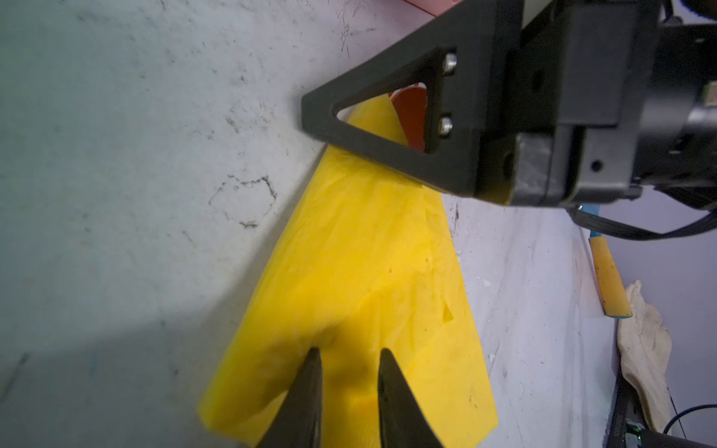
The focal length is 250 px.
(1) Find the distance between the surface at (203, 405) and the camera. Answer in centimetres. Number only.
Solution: 7.8
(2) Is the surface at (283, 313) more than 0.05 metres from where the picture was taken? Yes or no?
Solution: yes
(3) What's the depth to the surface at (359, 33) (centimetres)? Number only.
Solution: 16.7
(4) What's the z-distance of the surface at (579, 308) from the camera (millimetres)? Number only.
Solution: 288
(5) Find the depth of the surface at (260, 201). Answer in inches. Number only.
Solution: 4.0
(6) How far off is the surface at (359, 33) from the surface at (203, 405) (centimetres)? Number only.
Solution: 19.9
